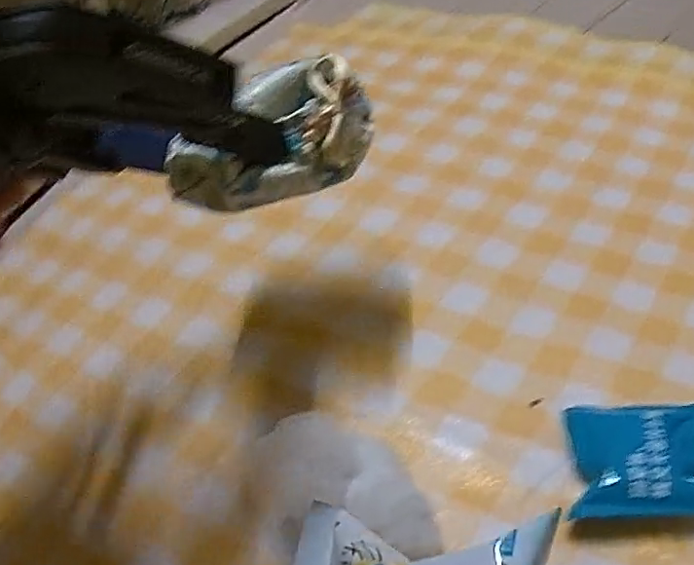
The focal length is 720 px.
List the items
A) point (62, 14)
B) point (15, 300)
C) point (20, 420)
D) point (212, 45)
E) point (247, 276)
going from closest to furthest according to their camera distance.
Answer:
point (62, 14)
point (20, 420)
point (247, 276)
point (15, 300)
point (212, 45)

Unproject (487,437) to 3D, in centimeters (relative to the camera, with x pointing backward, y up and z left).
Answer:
(-30.1, -6.6, -6.0)

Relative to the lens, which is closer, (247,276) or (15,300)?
(247,276)

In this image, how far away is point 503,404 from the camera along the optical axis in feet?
1.03

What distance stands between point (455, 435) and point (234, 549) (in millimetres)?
107

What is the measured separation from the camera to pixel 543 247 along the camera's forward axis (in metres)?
0.39

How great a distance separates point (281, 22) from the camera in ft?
2.34

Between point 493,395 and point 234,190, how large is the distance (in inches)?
5.78

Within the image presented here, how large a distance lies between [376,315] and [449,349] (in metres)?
0.05

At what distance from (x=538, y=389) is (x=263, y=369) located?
0.439 ft

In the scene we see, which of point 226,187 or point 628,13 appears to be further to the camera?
point 628,13

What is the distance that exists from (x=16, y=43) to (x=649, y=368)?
28.6cm

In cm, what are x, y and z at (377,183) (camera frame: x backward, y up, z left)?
(-46.5, 6.4, -1.8)

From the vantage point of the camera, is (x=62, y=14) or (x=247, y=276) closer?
(x=62, y=14)

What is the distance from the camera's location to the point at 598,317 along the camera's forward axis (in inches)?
13.56

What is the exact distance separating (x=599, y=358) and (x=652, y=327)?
0.116ft

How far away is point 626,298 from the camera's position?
1.147 ft

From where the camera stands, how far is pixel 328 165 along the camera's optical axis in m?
0.27

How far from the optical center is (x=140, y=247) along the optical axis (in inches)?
18.04

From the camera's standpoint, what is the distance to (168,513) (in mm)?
297

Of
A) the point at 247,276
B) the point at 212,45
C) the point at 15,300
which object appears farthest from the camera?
the point at 212,45

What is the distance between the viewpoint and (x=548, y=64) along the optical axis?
1.807 ft

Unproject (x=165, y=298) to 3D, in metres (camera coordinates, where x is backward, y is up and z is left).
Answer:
(-0.413, -0.007, 0.105)
